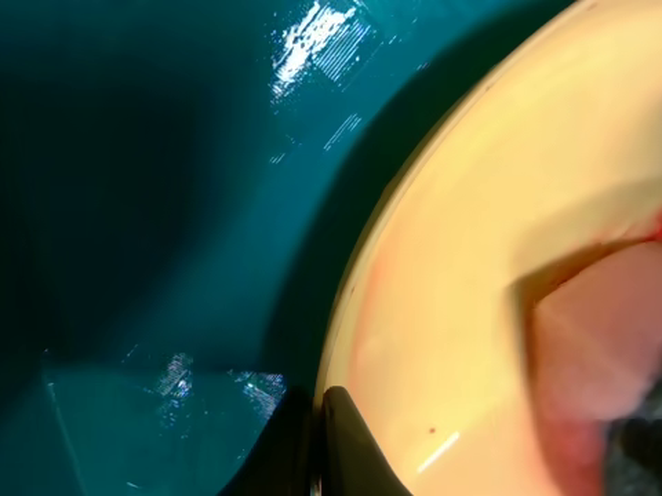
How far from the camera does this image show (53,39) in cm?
7.5

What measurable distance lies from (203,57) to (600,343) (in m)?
0.11

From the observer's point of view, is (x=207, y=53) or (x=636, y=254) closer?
(x=207, y=53)

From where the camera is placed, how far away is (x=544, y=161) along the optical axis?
10.4 cm

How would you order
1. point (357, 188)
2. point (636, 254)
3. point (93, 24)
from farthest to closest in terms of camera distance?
point (636, 254) → point (357, 188) → point (93, 24)

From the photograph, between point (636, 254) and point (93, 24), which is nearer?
point (93, 24)

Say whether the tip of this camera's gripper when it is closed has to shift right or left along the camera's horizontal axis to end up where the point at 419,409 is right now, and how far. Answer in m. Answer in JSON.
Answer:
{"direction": "right", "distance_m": 0.027}

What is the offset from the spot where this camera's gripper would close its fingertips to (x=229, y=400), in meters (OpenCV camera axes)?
(-0.020, 0.003, 0.012)

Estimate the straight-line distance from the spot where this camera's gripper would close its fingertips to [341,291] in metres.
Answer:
0.03

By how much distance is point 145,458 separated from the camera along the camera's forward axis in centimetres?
10.7

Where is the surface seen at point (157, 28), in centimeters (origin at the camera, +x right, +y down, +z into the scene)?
(-3.1, -3.9, 7.8)

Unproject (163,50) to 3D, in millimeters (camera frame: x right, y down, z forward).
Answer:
(-30, -36, 80)

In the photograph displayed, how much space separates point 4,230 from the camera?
0.270ft

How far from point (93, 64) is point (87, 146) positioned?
0.01 meters

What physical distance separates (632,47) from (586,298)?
0.06m

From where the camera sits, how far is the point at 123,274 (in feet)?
0.30

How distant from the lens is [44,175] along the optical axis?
8.1 centimetres

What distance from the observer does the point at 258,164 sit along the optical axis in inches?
3.57

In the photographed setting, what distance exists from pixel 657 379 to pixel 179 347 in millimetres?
108

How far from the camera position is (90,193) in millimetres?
84

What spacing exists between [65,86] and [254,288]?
53 mm

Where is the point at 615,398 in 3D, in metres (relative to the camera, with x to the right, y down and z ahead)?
(0.068, 0.036, 0.108)

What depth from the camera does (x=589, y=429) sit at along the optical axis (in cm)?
11.7

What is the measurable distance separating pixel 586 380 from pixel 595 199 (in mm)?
45

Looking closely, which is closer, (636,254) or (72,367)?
(72,367)

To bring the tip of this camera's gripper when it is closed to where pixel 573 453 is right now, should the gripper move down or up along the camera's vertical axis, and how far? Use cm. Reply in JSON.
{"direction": "down", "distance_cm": 2.3}

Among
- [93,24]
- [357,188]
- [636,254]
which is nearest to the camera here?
[93,24]
